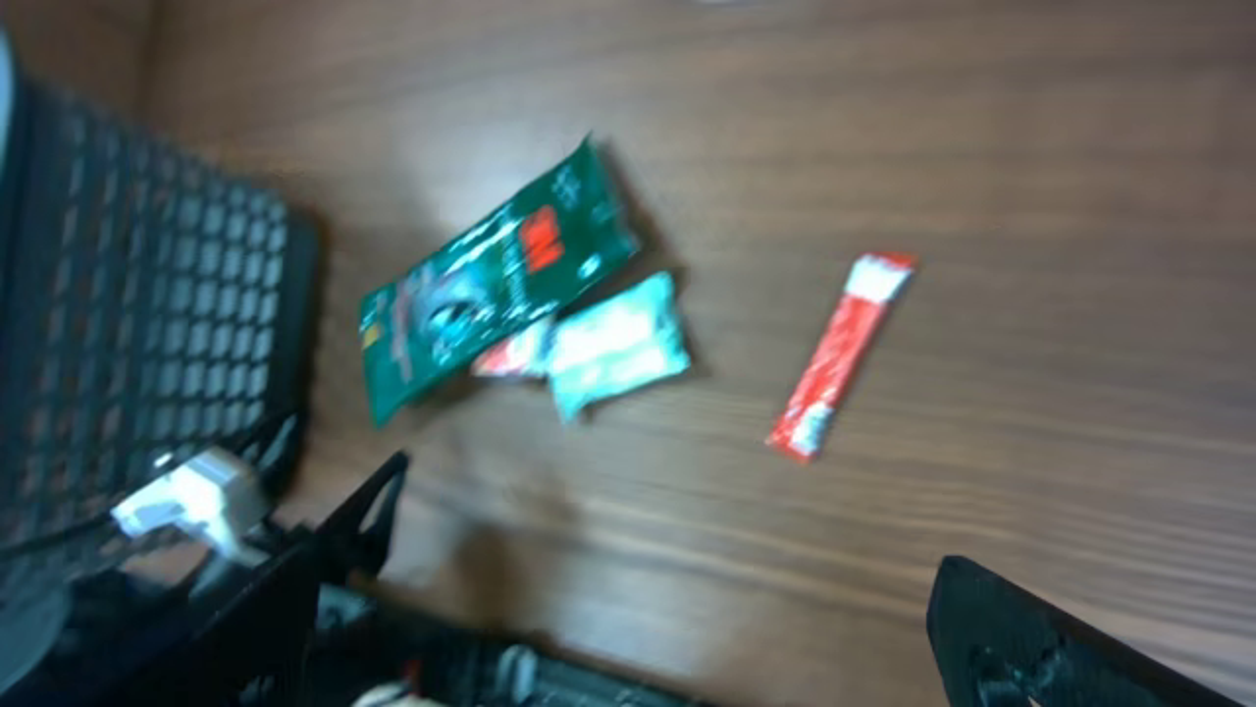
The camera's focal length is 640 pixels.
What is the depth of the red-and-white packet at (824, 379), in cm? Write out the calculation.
Real span: about 15.8 cm
Edges: (787, 452), (890, 253)
Span in pixels = sqrt((890 - 787)^2 + (452 - 253)^2) = 224 px
Distance = focal length * real span / span in pixels = 640 * 15.8 / 224 = 45.1 cm
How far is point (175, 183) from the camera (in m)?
0.531
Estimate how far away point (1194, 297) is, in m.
0.376
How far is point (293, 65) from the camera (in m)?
0.719
